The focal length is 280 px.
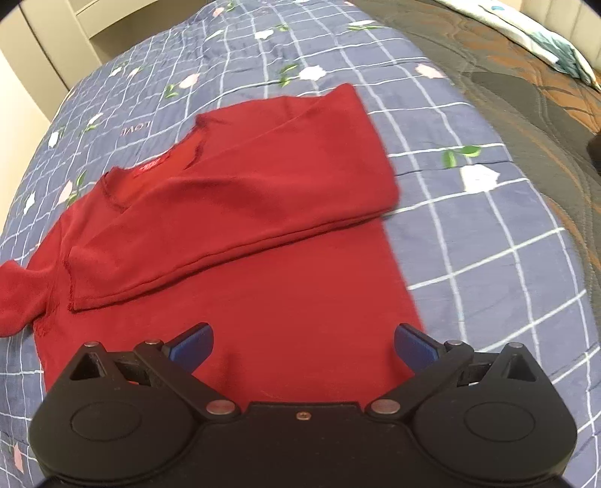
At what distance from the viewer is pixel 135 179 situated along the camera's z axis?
30.1 centimetres

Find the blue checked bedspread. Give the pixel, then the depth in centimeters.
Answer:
(470, 124), 26.1 centimeters

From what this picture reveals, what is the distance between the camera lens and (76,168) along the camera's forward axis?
35.4 centimetres

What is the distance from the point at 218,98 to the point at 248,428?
409 millimetres

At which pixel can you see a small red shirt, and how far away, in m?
(263, 210), 0.225 m

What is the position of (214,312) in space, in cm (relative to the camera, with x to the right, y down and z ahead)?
(-6.9, 4.1, 20.6)

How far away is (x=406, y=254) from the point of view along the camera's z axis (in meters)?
0.212

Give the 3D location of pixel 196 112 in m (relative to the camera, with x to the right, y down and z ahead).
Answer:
(-0.155, -0.212, 0.346)

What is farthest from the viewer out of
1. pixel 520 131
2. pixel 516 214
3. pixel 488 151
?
pixel 520 131

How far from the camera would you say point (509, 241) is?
0.199 m

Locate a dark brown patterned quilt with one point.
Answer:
[526, 94]

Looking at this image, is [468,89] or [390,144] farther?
[468,89]

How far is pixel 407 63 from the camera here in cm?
32.3

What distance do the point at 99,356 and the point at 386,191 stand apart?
217mm

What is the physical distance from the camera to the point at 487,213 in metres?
0.214

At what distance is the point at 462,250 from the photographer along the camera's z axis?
0.673 ft

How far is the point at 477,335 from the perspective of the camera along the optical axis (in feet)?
0.584

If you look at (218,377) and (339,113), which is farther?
(339,113)

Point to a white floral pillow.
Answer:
[545,38]

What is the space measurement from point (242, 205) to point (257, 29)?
1.727ft

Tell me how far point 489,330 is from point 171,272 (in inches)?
10.39
